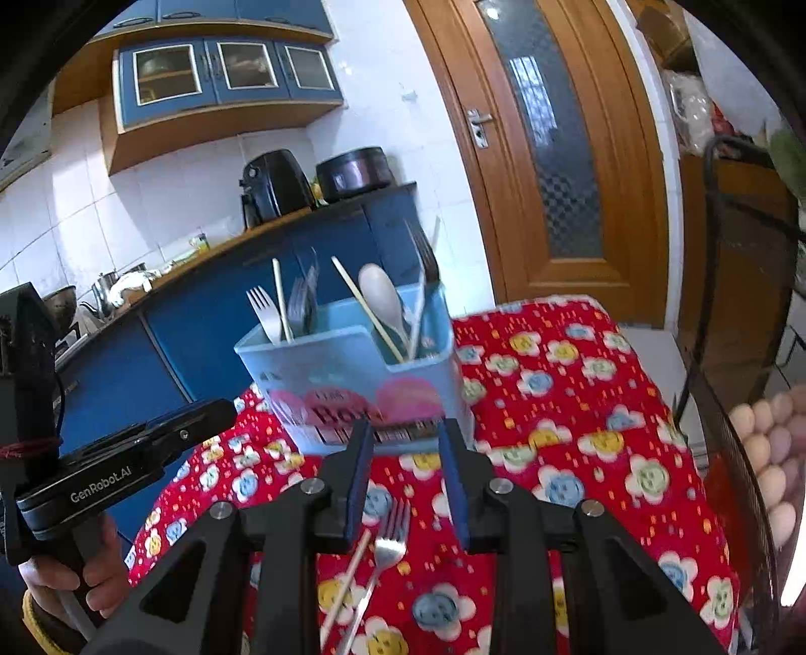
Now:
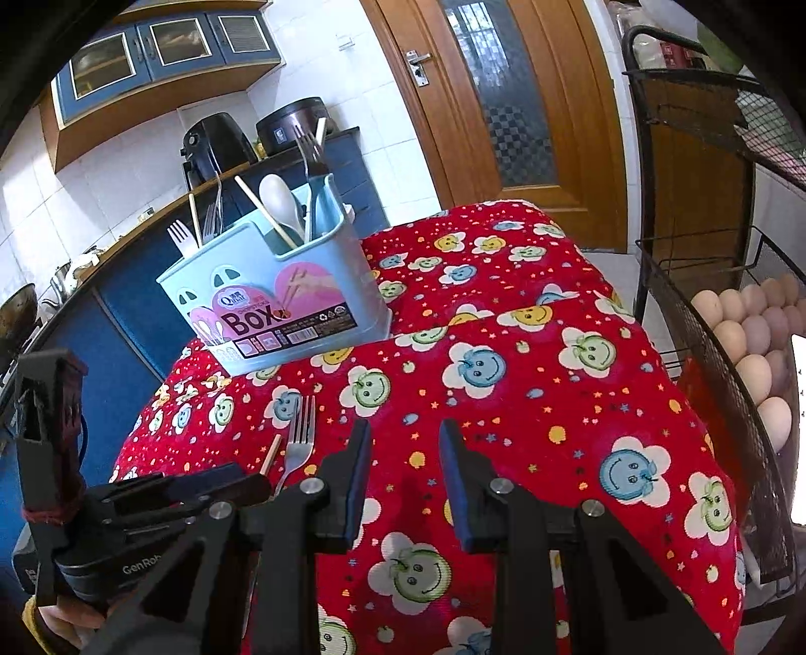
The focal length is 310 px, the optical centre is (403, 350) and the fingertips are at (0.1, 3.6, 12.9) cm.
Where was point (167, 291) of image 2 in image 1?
[245, 363]
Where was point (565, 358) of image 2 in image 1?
[630, 485]
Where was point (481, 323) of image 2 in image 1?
[564, 448]
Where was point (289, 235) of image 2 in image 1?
[391, 337]
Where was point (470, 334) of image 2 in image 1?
[556, 459]
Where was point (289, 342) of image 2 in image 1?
[377, 439]
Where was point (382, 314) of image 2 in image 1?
[468, 421]
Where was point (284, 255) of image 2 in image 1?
[395, 368]
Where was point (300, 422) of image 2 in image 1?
[392, 522]
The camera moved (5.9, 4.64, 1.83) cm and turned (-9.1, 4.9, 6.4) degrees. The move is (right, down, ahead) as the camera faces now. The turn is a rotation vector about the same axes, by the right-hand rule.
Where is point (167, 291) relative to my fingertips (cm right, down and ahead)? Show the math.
Match in image 1: (245, 363)
Lens distortion: too large to triangulate
Estimated depth ≈ 22.6 cm
Right of the camera ≈ -22.4 cm
Down from the camera ≈ -5.5 cm
From the fingertips = (right, down, depth) − fingertips = (-22.4, -5.5, 22.6) − (0.1, 3.6, 12.9) = (-22.5, -9.1, 9.7) cm
If I closed now, would that point be between the fingertips? no
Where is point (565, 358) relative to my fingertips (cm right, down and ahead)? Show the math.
Match in image 1: (630, 485)
Lens distortion: too large to triangulate
Estimated depth ≈ 17.0 cm
Right of the camera ≈ 9.8 cm
Down from the camera ≈ 0.5 cm
From the fingertips = (right, down, depth) − fingertips = (9.8, 0.5, 17.0) − (0.1, 3.6, 12.9) = (9.7, -3.1, 4.1) cm
If I closed now, would that point be between the fingertips? no
